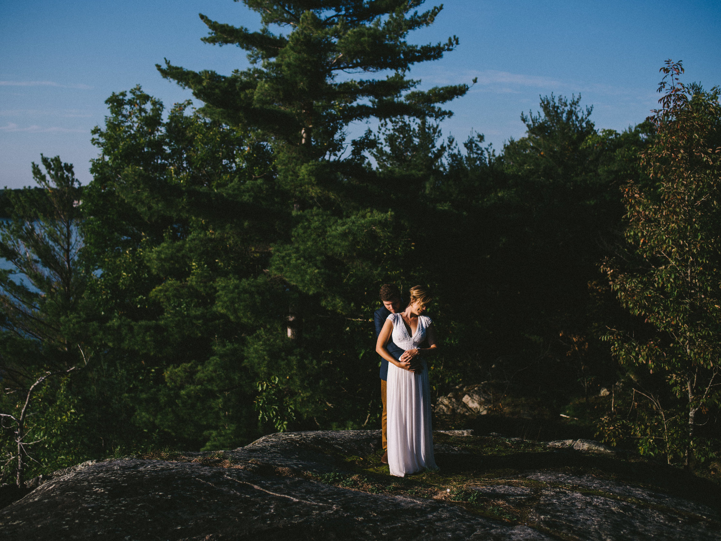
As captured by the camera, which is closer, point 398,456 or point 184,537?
point 184,537

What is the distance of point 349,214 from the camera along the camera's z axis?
38.0 ft

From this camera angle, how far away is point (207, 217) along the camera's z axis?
10.8 m

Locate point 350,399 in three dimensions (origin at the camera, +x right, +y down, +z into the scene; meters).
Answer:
(-0.25, 3.19, 11.55)

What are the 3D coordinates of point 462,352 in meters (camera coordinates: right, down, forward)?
(3.15, 2.53, 14.53)

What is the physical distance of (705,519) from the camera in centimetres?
372

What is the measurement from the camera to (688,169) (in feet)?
23.6

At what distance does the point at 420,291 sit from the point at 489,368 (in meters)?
11.3

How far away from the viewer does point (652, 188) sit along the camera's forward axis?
13.3m

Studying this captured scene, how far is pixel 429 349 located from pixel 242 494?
81.6 inches

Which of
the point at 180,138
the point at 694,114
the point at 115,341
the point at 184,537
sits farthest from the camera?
the point at 180,138

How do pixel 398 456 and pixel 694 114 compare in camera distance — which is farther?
pixel 694 114

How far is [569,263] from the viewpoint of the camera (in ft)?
51.1

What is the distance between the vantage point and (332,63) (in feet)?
35.0

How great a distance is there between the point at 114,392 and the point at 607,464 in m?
12.6

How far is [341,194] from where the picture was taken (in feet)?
34.0

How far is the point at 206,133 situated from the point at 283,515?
1642cm

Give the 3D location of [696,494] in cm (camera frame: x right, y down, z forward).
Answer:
(348, 232, 494)

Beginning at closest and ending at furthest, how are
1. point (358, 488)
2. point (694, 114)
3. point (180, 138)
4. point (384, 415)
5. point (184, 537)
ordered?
point (184, 537) < point (358, 488) < point (384, 415) < point (694, 114) < point (180, 138)

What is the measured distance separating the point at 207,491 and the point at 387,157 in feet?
53.3

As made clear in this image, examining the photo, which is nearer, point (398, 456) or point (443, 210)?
point (398, 456)

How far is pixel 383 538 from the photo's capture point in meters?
2.89

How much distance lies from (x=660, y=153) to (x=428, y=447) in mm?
6281
